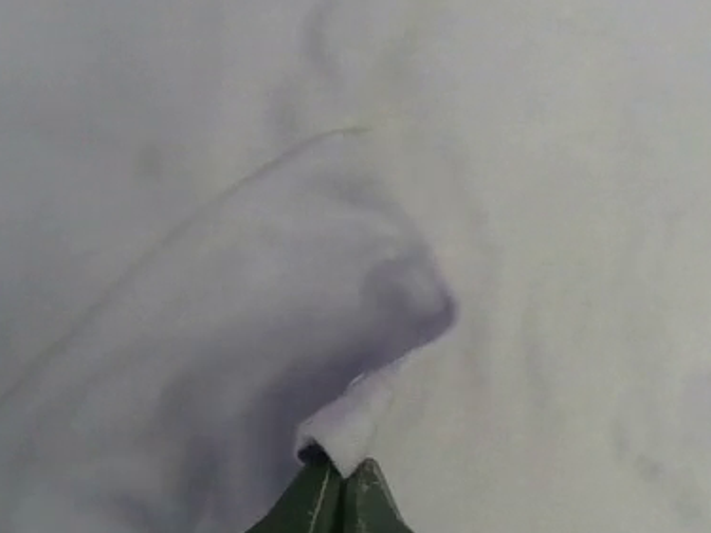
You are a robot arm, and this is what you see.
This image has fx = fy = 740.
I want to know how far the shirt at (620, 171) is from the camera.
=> It's 20.6 centimetres away.
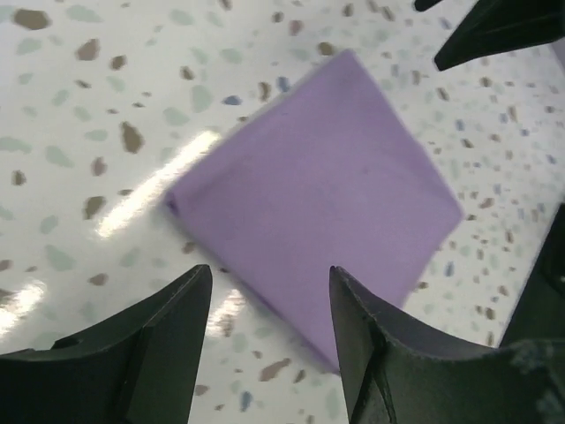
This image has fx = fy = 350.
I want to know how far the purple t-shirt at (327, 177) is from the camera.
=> It's 33.7 centimetres away.
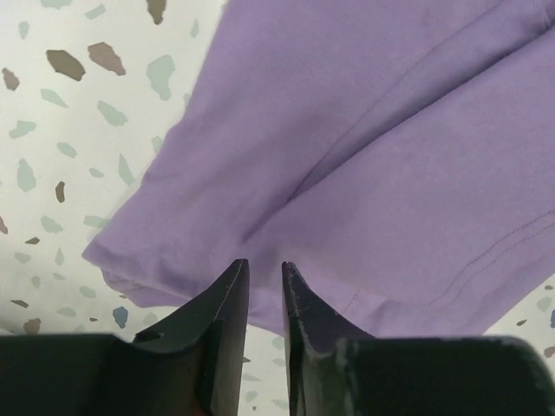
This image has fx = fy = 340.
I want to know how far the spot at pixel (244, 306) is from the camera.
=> It's 9.2 centimetres away.
